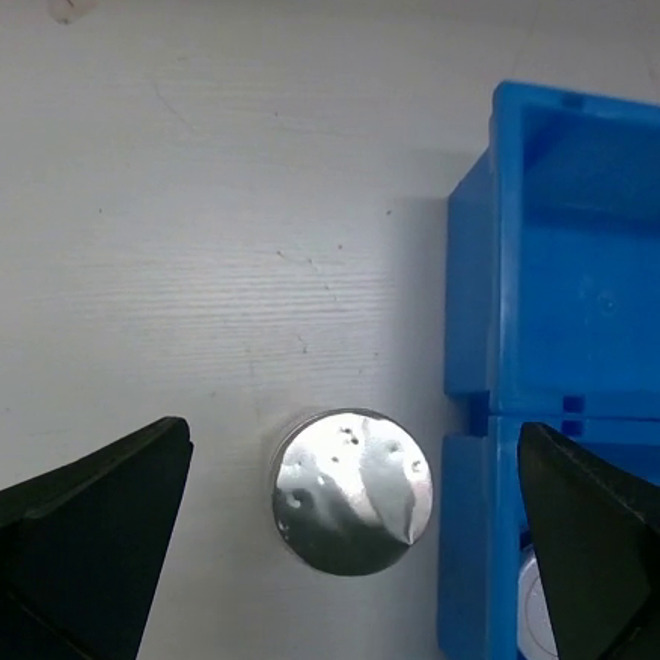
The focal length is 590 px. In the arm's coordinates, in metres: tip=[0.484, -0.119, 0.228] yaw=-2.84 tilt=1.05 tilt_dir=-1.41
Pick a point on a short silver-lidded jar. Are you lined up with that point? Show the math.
Short silver-lidded jar: at (350, 473)
Spot straight below the gripper: (319, 439)
Offset right in the picture ≈ 0.011 m
Offset up in the picture ≈ -0.012 m
Picture right, in the arm's axes = (cos(yaw), sin(yaw)) = (cos(-2.84), sin(-2.84)) = (-0.955, -0.297)
Picture up, in the arm's axes = (-sin(yaw), cos(yaw)) = (0.297, -0.955)
Move = offset right × picture right + offset up × picture up = 0.011 × (-0.955, -0.297) + (-0.012) × (0.297, -0.955) = (-0.014, 0.008) m
Target = tip + move = (0.484, -0.119) + (-0.014, 0.008) = (0.470, -0.111) m
Length of the move = √((-0.014)² + 0.008²) = 0.016 m
Lined up (within 0.02 m)? 0.016 < 0.02, so yes
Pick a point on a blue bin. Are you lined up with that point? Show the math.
Blue bin: at (635, 241)
Spot straight below the gripper: (319, 439)
Offset right in the picture ≈ 0.230 m
Offset up in the picture ≈ 0.138 m
Picture right, in the arm's axes = (cos(yaw), sin(yaw)) = (cos(-2.84), sin(-2.84)) = (-0.955, -0.297)
Picture up, in the arm's axes = (-sin(yaw), cos(yaw)) = (0.297, -0.955)
Move = offset right × picture right + offset up × picture up = 0.230 × (-0.955, -0.297) + 0.138 × (0.297, -0.955) = (-0.179, -0.200) m
Target = tip + move = (0.484, -0.119) + (-0.179, -0.200) = (0.305, -0.319) m
Length of the move = √((-0.179)² + (-0.200)²) = 0.268 m
Lined up (within 0.02 m)? 0.268 ≥ 0.02, so no
